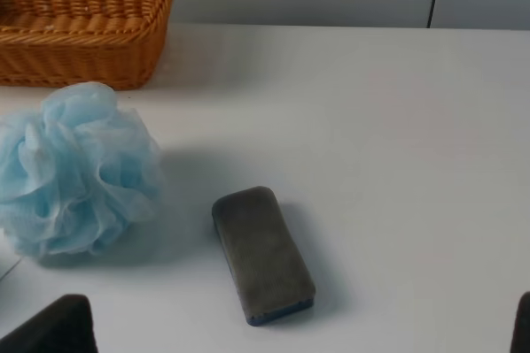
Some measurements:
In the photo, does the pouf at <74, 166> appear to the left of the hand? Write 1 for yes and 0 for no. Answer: 1
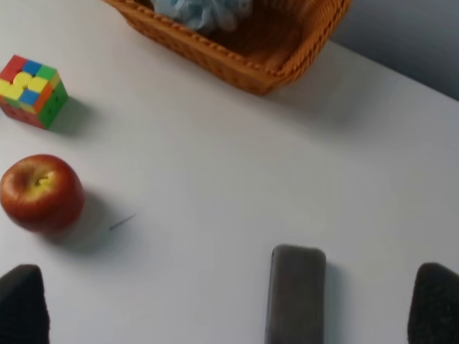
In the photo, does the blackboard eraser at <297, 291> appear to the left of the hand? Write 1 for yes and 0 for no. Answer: 0
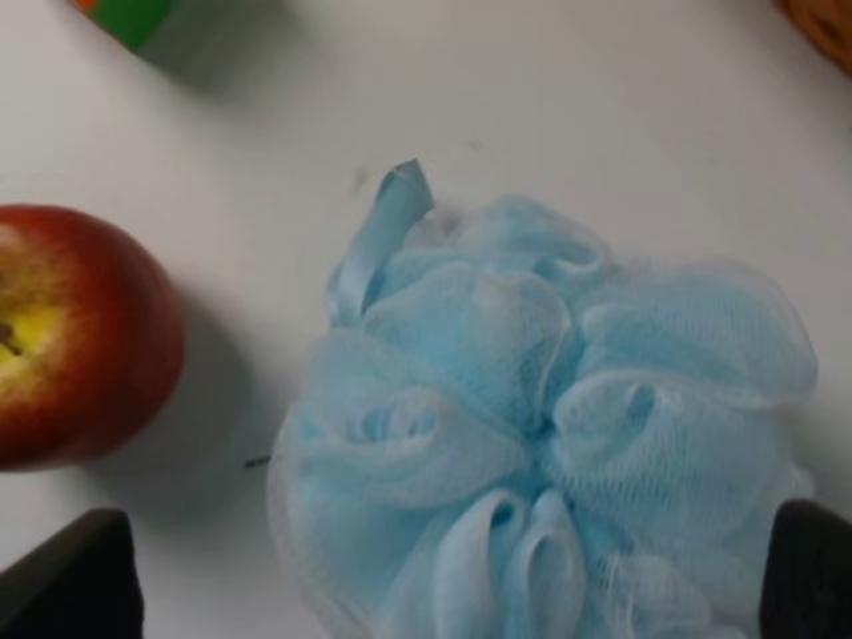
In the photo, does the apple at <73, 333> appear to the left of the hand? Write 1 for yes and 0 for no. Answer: 1
